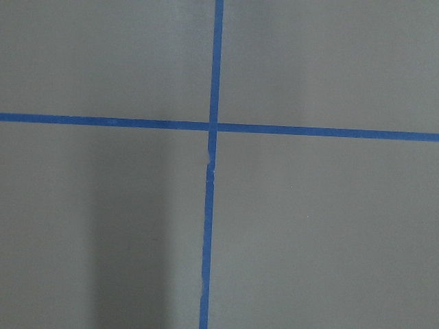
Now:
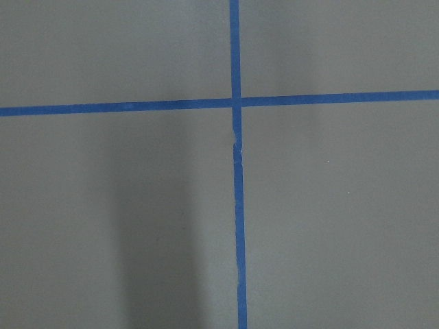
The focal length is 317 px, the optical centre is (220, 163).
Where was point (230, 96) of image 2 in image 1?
[207, 120]
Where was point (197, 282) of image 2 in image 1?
[162, 292]
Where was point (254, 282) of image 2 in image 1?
[216, 294]
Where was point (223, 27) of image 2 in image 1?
[207, 58]
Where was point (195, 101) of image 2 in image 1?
[175, 123]
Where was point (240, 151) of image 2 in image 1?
[213, 171]
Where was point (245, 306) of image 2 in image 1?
[207, 316]
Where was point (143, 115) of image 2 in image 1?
[126, 131]
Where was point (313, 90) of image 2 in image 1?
[282, 122]
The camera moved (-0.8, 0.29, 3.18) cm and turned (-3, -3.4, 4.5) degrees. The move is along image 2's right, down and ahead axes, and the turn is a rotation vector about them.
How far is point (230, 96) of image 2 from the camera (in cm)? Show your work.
Same point in image 1: (207, 120)
Lens distortion: small
Corrected for the turn = (207, 120) rotated by (3, 3.4, -4.5) degrees = (222, 103)
Disparity in x = 222 - 230 = -8 px, too small to triangulate
Depth by eye ≈ 35.1 cm
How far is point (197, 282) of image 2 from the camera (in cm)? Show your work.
Same point in image 1: (162, 292)
Lens distortion: small
Corrected for the turn = (162, 292) rotated by (3, 3.4, -4.5) degrees = (192, 275)
Disparity in y = 275 - 282 = -7 px, too small to triangulate
Depth by eye ≈ 36.1 cm
